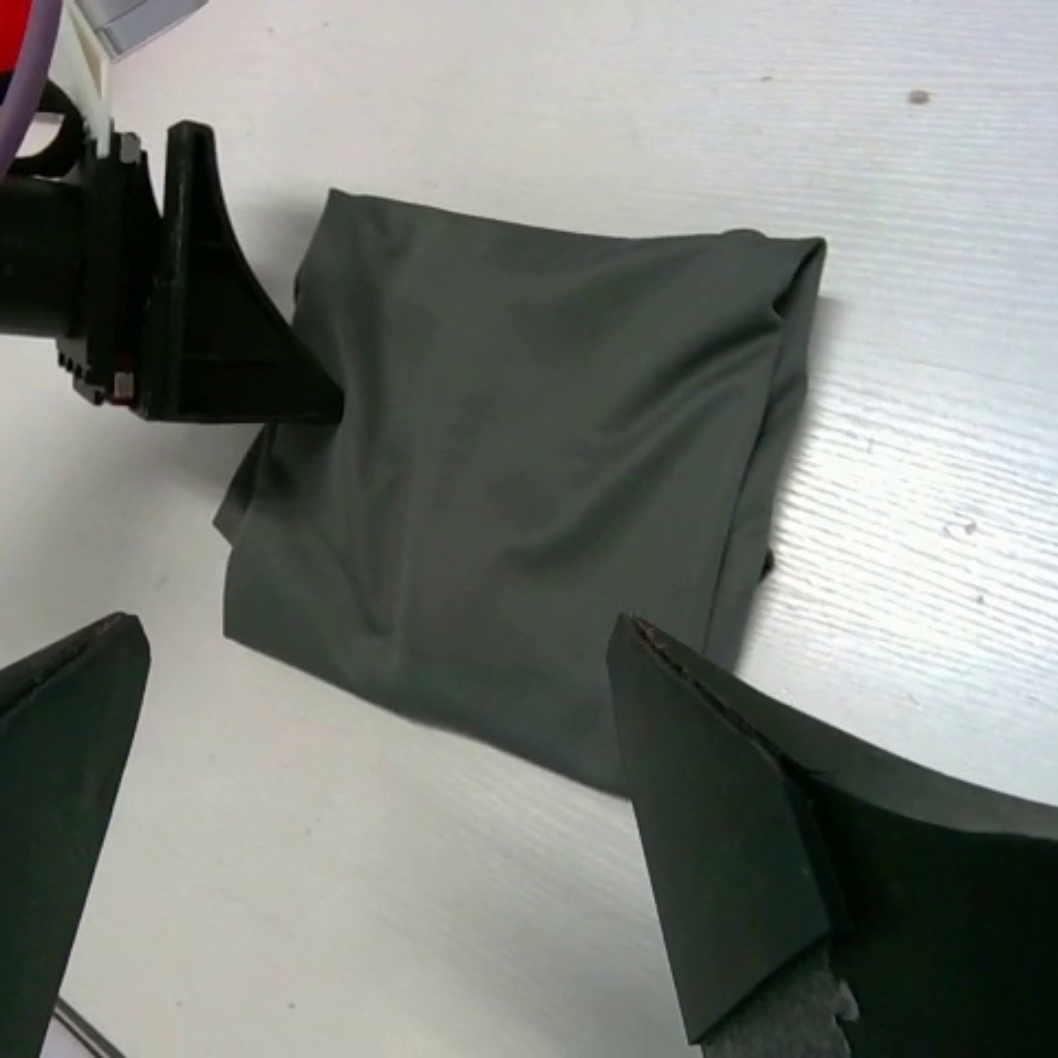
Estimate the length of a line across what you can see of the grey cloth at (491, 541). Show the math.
Actual size ≈ 20.6 cm
Endpoints: (435, 723), (585, 236)
Apparent size = √((585 − 435)² + (723 − 236)²) = 510 px
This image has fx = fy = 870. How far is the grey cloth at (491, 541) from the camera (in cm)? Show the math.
Distance from the camera = focal length × actual size / apparent size = 870 × 20.6 / 510 = 35.1 cm
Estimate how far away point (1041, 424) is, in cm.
27.1
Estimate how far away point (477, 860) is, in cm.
33.1
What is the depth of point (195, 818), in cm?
39.4
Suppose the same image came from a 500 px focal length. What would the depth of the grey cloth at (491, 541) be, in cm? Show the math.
Distance from the camera = focal length × actual size / apparent size = 500 × 20.6 / 510 = 20.2 cm
